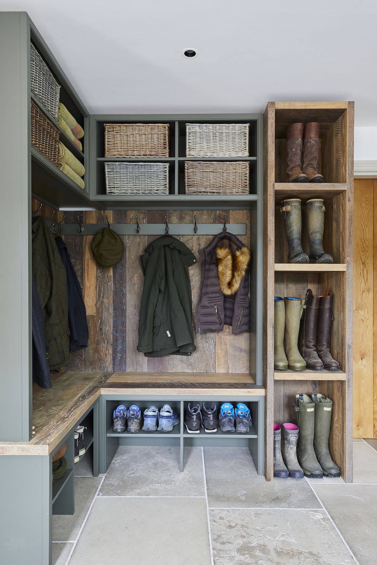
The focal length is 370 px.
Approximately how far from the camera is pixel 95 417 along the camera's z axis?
7.92 ft

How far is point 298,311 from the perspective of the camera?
8.18ft

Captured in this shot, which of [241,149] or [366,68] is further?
[241,149]

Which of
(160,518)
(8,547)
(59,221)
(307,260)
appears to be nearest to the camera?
(8,547)

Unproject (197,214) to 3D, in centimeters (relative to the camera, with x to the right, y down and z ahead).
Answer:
(7, -53, 290)

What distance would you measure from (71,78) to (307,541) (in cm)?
270

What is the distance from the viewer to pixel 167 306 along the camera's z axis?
2.77 metres

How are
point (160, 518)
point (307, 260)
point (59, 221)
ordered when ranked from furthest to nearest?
point (59, 221)
point (307, 260)
point (160, 518)

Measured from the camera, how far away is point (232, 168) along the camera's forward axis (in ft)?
8.25

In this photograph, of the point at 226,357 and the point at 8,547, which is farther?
the point at 226,357

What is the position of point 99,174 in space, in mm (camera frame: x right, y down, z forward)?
(-617, -750, 2582)

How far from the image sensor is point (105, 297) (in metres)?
2.92

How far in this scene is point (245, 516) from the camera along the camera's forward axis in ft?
6.47

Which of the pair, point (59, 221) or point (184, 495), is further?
point (59, 221)

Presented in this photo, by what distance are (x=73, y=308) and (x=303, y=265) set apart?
1584 mm

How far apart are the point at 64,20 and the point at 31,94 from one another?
0.35m

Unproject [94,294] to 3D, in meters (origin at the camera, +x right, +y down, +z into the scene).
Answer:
(-0.74, 0.09, 2.92)

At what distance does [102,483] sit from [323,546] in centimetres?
129

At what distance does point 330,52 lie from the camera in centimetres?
186

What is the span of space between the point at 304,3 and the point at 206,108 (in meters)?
1.00

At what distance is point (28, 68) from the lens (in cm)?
156

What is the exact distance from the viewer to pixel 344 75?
6.79ft

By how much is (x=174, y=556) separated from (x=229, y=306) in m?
1.62
